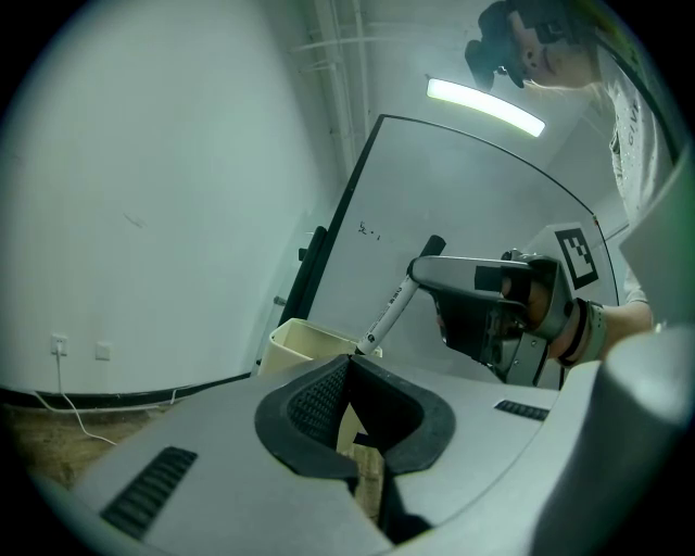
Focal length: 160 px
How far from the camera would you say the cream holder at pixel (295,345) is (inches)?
It's 7.7 inches away.
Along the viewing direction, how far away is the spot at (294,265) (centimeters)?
Roughly 209.6 centimeters from the viewpoint.
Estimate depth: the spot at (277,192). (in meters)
About 1.493 meters from the camera.
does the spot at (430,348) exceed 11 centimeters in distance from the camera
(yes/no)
Yes.
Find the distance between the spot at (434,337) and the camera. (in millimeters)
240 millimeters.
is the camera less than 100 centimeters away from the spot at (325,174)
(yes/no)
No.
